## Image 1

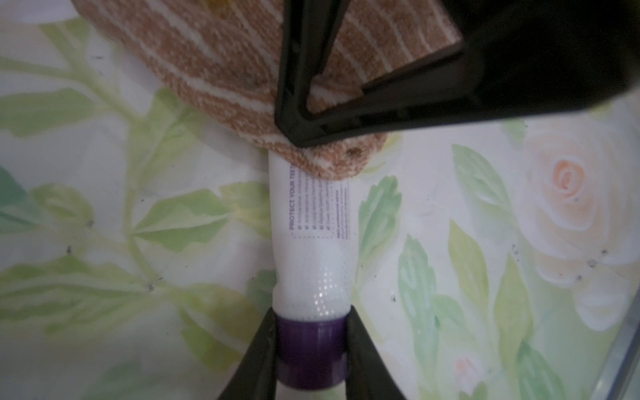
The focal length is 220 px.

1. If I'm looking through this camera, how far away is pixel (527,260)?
Around 131 mm.
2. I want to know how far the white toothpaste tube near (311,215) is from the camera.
Around 92 mm.
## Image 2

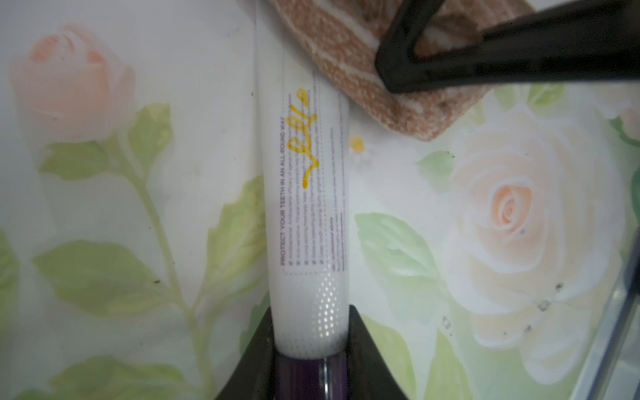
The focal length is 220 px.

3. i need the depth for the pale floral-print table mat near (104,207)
Around 92 mm.
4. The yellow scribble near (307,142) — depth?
Around 95 mm.
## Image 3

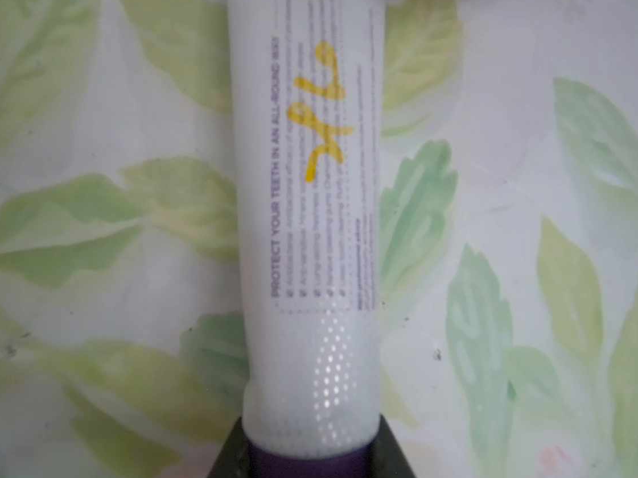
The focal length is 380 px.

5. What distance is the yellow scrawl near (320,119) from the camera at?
Around 94 mm.
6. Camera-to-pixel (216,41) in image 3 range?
Around 98 mm.
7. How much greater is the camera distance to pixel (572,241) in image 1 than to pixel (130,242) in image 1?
Around 51 mm.
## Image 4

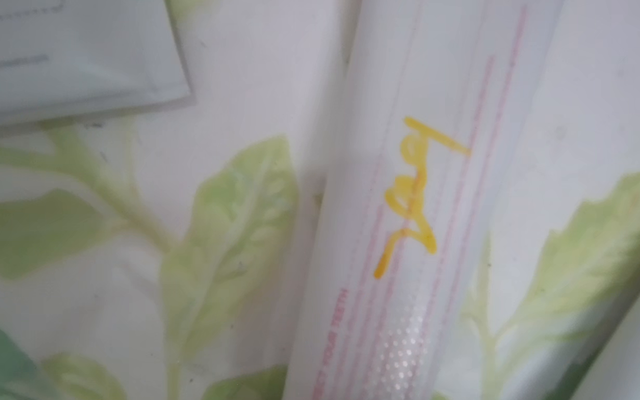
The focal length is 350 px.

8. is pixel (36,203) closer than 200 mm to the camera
Yes.
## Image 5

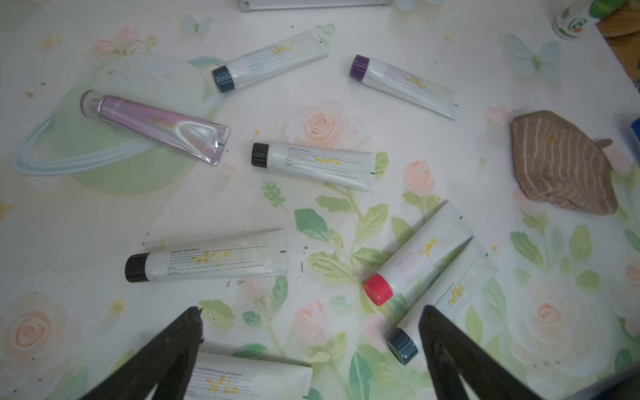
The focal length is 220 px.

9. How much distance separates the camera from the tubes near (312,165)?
Around 278 mm.
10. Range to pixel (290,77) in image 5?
Around 322 mm.
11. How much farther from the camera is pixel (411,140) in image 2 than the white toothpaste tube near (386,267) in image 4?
41 mm.
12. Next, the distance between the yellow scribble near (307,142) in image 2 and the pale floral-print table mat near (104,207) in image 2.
Around 87 mm.
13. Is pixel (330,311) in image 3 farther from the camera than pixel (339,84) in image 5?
No.
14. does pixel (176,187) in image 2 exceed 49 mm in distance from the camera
Yes.
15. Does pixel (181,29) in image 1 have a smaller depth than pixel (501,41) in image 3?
Yes.
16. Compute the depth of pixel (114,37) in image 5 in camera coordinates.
Around 322 mm.
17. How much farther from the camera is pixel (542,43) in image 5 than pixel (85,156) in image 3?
289 mm.
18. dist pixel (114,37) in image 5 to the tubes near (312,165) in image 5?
Around 341 mm.
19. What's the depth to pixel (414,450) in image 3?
Around 107 mm.
